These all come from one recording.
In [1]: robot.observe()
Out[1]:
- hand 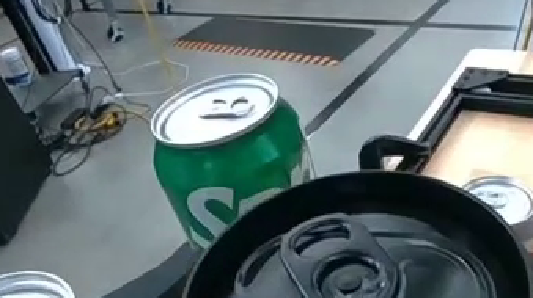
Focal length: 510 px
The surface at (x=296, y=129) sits 0.21 metres from the camera.
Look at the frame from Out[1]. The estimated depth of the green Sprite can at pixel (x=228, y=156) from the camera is 0.19 metres.
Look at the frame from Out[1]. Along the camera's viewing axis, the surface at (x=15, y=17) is 3.12 metres out.
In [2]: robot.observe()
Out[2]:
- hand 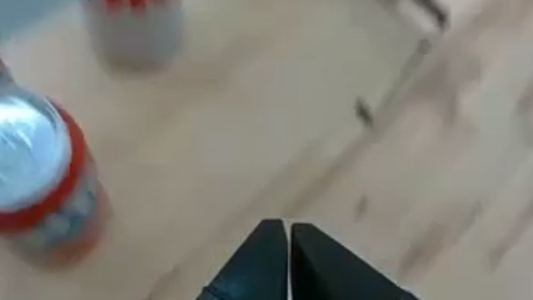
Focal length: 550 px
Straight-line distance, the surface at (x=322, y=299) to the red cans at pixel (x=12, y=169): 0.18 metres.
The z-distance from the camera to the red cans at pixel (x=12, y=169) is 0.22 metres.
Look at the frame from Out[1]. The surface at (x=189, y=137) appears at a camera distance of 0.20 metres.
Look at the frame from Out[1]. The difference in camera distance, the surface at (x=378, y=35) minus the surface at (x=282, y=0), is -0.87 metres.
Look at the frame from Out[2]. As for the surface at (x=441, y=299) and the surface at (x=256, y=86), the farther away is the surface at (x=441, y=299).
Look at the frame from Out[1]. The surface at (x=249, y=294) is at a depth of 0.08 metres.
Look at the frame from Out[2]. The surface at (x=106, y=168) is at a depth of 0.35 metres.
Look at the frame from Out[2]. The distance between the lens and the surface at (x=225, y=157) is 0.37 metres.
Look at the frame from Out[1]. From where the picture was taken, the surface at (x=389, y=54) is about 2.73 metres away.
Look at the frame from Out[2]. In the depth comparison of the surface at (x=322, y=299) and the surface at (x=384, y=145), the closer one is the surface at (x=322, y=299).
